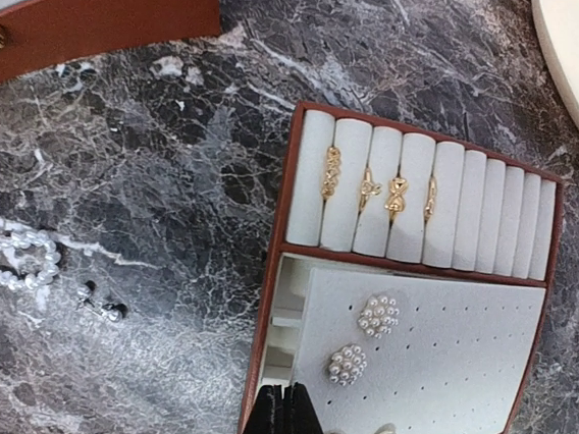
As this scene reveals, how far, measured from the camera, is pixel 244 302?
0.159 meters

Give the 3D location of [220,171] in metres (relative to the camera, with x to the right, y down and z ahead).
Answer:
(-0.032, -0.021, 0.158)

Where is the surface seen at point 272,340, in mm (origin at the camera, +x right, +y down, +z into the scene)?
(-6, 48, 130)

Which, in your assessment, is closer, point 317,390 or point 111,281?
point 317,390

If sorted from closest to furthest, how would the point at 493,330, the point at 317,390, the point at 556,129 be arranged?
the point at 317,390 < the point at 493,330 < the point at 556,129

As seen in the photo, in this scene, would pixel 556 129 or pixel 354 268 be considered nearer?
pixel 354 268

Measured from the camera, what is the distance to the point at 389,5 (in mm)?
169

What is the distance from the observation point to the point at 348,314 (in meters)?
0.102

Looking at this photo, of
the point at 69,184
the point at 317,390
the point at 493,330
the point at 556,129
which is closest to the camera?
the point at 317,390

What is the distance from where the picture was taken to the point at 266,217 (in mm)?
160

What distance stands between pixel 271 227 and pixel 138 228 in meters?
0.063

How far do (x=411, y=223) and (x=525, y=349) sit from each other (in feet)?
0.287

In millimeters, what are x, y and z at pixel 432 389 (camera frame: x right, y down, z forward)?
(57, 68, 119)

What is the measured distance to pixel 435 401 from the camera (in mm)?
120

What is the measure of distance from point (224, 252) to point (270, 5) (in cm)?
13.0

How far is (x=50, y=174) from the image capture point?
0.487 feet

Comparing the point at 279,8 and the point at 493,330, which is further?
the point at 279,8

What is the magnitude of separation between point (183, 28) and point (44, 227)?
0.122 meters

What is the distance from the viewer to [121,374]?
0.151 meters

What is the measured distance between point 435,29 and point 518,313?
0.522 ft

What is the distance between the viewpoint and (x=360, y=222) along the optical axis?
0.135m

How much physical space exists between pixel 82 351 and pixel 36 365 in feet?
0.115

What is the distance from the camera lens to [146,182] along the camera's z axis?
0.154 meters
